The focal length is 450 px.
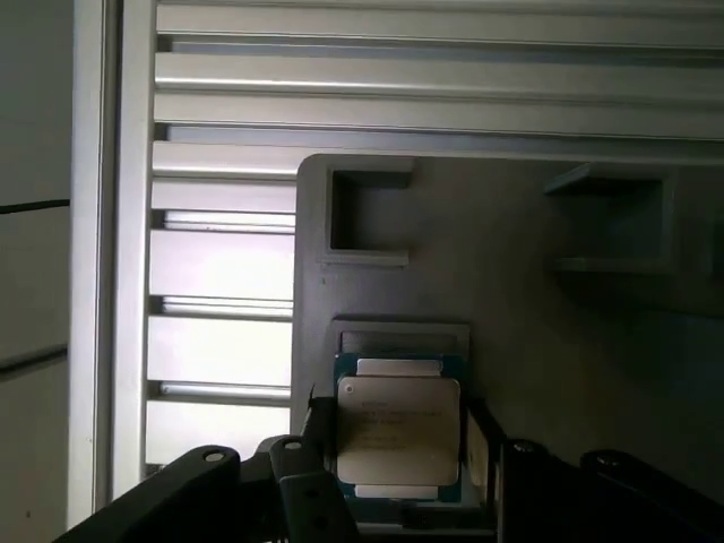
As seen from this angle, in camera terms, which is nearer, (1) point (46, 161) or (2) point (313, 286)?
(2) point (313, 286)

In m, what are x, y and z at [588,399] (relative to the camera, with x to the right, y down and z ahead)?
(0.099, 0.054, 0.195)

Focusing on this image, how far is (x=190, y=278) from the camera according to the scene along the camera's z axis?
0.20 metres

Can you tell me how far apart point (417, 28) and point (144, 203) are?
14.7cm

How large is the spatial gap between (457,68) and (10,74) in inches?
50.37

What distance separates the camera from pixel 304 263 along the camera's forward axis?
196 mm

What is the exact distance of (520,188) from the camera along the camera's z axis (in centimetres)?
19.2

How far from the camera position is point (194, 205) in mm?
203

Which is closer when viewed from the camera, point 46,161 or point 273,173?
point 273,173

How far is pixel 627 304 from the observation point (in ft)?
0.63

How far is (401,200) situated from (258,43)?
9.7 cm

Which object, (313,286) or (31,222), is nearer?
(313,286)

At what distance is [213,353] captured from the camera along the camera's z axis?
20.6 cm

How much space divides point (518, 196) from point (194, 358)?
163mm

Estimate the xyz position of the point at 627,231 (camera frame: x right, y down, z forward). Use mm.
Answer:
(105, -18, 177)

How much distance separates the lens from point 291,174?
202mm

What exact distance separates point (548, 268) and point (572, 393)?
0.06 m

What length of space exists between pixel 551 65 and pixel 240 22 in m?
0.14

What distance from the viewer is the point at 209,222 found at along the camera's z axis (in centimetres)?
20.4

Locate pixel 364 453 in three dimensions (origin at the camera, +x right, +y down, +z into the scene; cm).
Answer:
(0.1, 6.1, 15.5)

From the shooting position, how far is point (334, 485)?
0.301 ft
